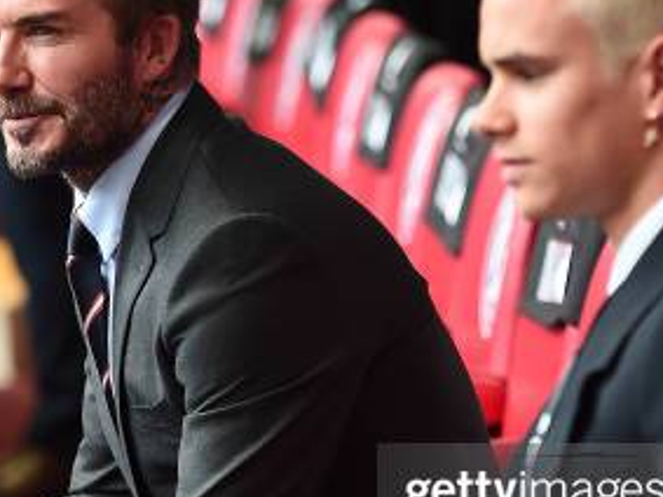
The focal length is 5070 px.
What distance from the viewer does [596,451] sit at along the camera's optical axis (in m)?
3.33

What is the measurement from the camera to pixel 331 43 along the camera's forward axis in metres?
8.56

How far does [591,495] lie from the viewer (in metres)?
3.34

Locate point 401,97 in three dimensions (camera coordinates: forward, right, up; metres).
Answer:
(7.29, 0.10, 0.22)

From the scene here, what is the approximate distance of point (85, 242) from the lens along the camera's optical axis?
4.53 m

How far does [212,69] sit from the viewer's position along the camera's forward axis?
34.2 feet

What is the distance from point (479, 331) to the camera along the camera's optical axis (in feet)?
20.0

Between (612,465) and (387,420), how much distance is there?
35.7 inches

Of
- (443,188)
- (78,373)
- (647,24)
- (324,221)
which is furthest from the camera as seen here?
(78,373)

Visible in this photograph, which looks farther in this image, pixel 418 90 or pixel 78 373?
pixel 78 373

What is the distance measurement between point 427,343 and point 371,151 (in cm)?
316

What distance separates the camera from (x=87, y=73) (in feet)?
14.3

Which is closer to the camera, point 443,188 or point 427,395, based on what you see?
point 427,395

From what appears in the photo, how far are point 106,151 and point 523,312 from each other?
137 centimetres

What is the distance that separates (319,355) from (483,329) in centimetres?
195

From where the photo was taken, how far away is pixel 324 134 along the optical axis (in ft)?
27.0

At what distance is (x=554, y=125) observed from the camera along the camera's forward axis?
3366 mm

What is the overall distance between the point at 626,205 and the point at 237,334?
27.8 inches

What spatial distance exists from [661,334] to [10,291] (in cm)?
793

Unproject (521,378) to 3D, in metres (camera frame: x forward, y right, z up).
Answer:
(5.68, 0.21, -0.15)

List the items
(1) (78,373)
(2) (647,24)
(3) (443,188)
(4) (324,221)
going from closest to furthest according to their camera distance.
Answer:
(2) (647,24) → (4) (324,221) → (3) (443,188) → (1) (78,373)

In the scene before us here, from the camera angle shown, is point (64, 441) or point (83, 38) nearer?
point (83, 38)

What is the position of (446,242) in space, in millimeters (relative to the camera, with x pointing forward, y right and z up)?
(6434, 145, 7)
